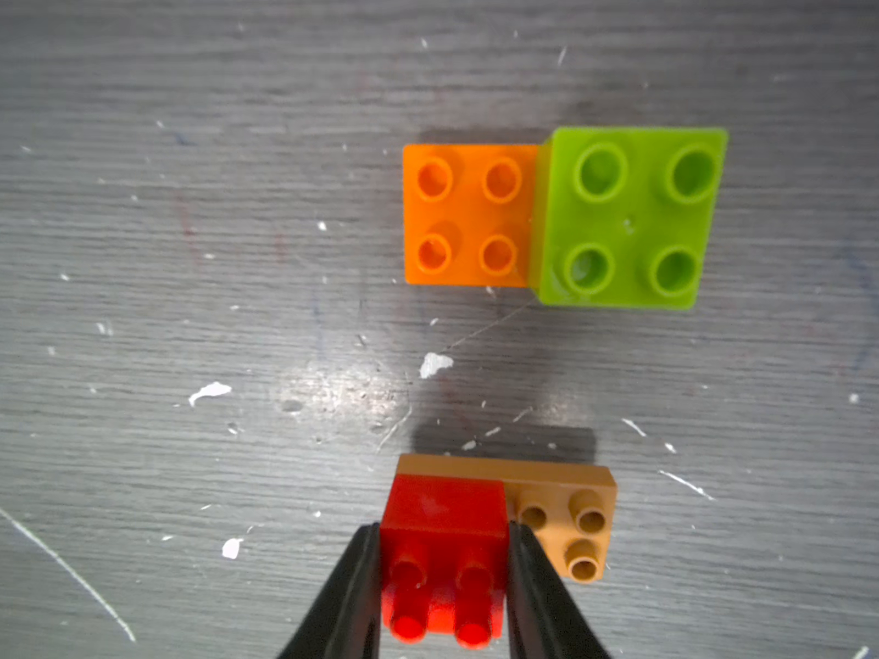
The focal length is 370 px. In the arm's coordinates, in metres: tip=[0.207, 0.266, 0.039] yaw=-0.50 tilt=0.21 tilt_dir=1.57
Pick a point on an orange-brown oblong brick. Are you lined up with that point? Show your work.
Orange-brown oblong brick: at (571, 514)
Spot straight below the gripper: (457, 541)
Gap right in the picture: about 0.030 m
Gap up in the picture: about 0.001 m
Picture right, in the arm's axes = (cos(yaw), sin(yaw)) = (cos(-0.50), sin(-0.50)) = (0.878, -0.479)
Picture up, in the arm's axes = (-sin(yaw), cos(yaw)) = (0.479, 0.878)
Move = gap right * picture right + gap up * picture up = 0.030 * (0.878, -0.479) + 0.001 * (0.479, 0.878) = (0.027, -0.013) m
Target = tip + move = (0.207, 0.266) + (0.027, -0.013) = (0.234, 0.253) m
Length of the move = sqrt(0.027^2 + (-0.013)^2) = 0.030 m
Lined up (within 0.02 m)? 0.030 >= 0.02, so no
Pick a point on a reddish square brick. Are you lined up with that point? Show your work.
Reddish square brick: at (441, 504)
Spot straight below the gripper: (457, 541)
Gap right in the picture: about -0.004 m
Gap up in the picture: about 0.009 m
Picture right, in the arm's axes = (cos(yaw), sin(yaw)) = (cos(-0.50), sin(-0.50)) = (0.878, -0.479)
Picture up, in the arm's axes = (-sin(yaw), cos(yaw)) = (0.479, 0.878)
Move = gap right * picture right + gap up * picture up = -0.004 * (0.878, -0.479) + 0.009 * (0.479, 0.878) = (0.001, 0.010) m
Target = tip + move = (0.207, 0.266) + (0.001, 0.010) = (0.208, 0.276) m
Length of the move = sqrt(0.001^2 + 0.010^2) = 0.010 m
Lined up (within 0.02 m)? 0.010 < 0.02, so yes
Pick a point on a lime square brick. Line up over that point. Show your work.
Lime square brick: at (630, 216)
Spot straight below the gripper: (457, 541)
Gap right in the picture: about 0.032 m
Gap up in the picture: about 0.075 m
Picture right, in the arm's axes = (cos(yaw), sin(yaw)) = (cos(-0.50), sin(-0.50)) = (0.878, -0.479)
Picture up, in the arm's axes = (-sin(yaw), cos(yaw)) = (0.479, 0.878)
Move = gap right * picture right + gap up * picture up = 0.032 * (0.878, -0.479) + 0.075 * (0.479, 0.878) = (0.064, 0.051) m
Target = tip + move = (0.207, 0.266) + (0.064, 0.051) = (0.271, 0.317) m
Length of the move = sqrt(0.064^2 + 0.051^2) = 0.082 m
Lined up before moving (within 0.02 m)? 0.082 >= 0.02, so no
